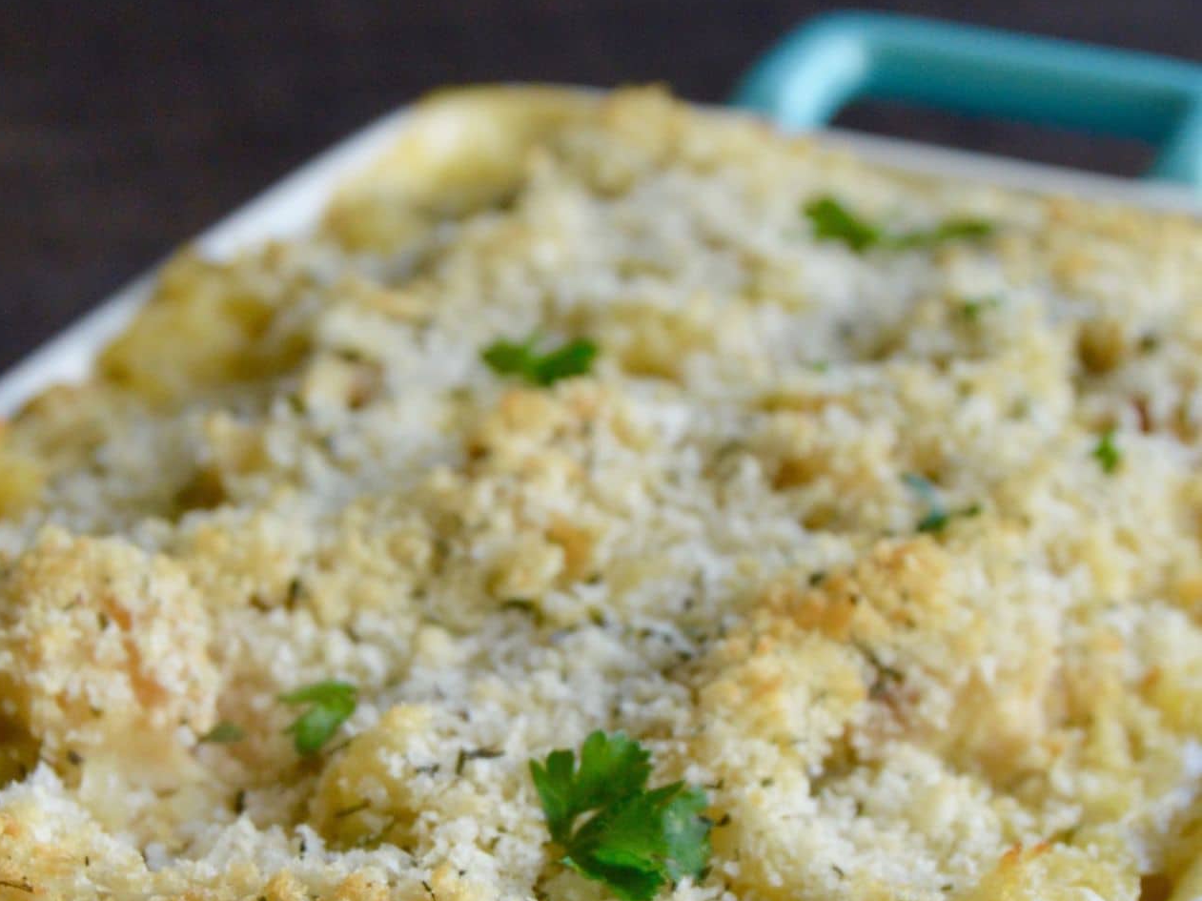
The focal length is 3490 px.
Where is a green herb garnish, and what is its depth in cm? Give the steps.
Position in the image: (880, 235)
Endpoints: (805, 217), (986, 237)
Apparent span = √((986 - 805)² + (237 - 217)²) = 182 px
Real span ≈ 3.0 cm
Distance from the camera = focal length · real span / apparent span = 3490 · 3.0 / 182 = 57.5 cm
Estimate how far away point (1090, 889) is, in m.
0.447
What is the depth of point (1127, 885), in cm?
45.0
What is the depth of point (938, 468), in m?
0.510
